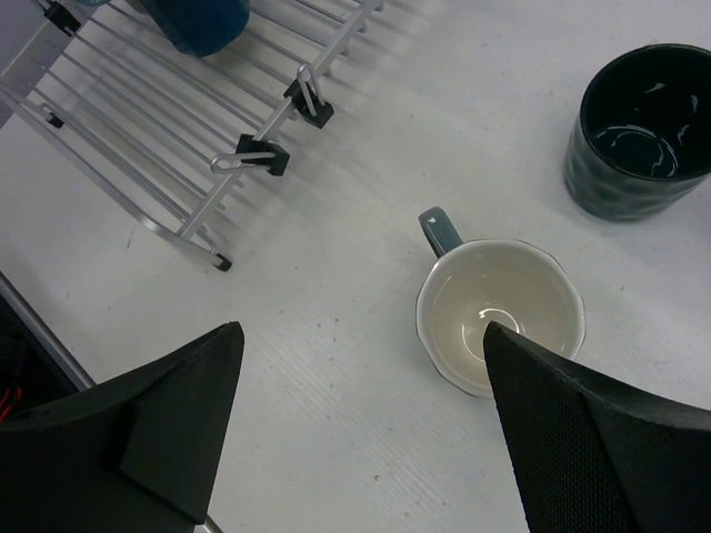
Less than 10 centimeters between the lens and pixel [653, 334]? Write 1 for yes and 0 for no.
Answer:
0
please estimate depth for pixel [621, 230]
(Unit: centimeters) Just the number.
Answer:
31.9
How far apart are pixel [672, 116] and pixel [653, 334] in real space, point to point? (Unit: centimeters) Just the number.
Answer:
14.9
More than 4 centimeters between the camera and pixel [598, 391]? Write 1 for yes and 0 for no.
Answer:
1
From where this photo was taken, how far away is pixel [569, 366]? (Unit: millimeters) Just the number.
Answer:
104
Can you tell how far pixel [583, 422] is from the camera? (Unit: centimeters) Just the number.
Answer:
8.4
